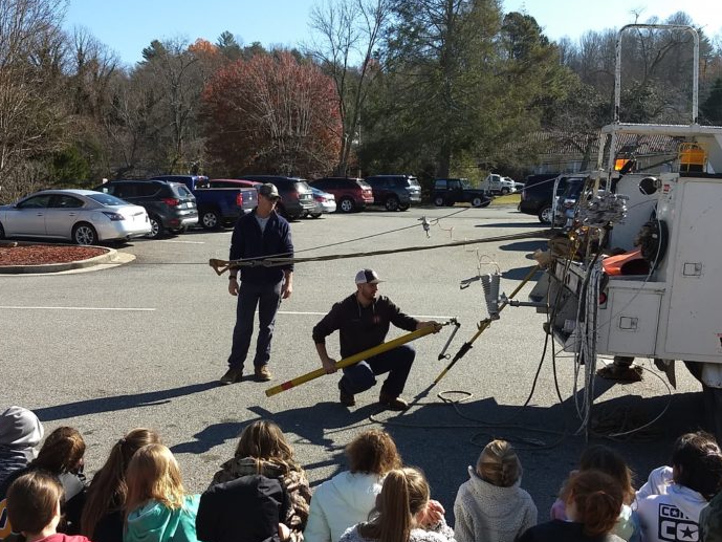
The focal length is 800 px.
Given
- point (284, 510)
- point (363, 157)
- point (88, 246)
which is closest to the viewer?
point (284, 510)

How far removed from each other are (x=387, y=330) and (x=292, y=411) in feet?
3.64

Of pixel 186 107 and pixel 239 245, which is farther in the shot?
pixel 186 107

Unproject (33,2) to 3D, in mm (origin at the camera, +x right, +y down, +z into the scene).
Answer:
(-7397, -6040, 18116)

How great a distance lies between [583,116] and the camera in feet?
155

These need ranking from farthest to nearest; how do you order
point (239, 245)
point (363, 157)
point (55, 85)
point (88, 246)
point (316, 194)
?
point (363, 157) → point (316, 194) → point (55, 85) → point (88, 246) → point (239, 245)

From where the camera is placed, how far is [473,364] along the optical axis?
28.1 feet

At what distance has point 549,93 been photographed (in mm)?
54404

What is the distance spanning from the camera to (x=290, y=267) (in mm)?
7974

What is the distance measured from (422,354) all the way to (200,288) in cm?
588

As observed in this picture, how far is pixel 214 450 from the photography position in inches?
235

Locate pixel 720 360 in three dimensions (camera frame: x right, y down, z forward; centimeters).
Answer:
(238, 59, 540)

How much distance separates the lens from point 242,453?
3.91 m

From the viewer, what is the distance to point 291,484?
3.78m

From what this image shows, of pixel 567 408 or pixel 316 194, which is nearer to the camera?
pixel 567 408

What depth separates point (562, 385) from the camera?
25.8ft

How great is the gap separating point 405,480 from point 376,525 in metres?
0.21

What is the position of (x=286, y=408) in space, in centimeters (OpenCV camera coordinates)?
(-66, 122, 705)

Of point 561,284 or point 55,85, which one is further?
point 55,85

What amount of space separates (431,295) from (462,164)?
36.9 m

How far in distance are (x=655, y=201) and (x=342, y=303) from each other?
9.21ft

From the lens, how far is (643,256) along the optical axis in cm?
561

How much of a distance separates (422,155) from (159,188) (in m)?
27.2
